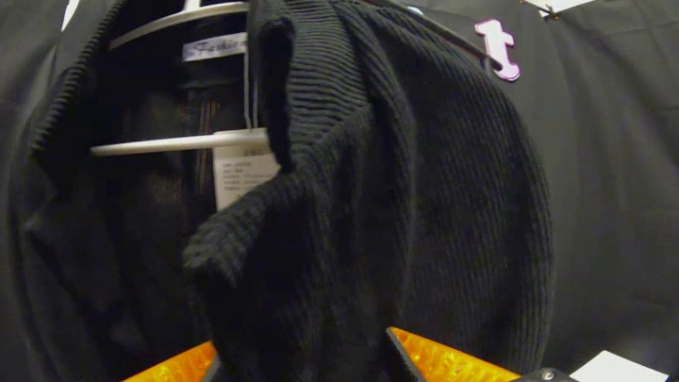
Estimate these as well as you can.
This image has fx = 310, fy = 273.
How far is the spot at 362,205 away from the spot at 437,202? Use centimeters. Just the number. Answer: 4
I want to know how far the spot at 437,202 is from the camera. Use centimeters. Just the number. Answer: 15
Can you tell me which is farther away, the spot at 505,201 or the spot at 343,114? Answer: spot at 505,201
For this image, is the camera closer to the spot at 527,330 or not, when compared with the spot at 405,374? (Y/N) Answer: N
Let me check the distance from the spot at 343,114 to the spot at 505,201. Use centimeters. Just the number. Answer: 10
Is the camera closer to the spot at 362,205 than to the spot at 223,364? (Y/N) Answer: N
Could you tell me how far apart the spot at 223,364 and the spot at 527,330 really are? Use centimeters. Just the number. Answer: 15
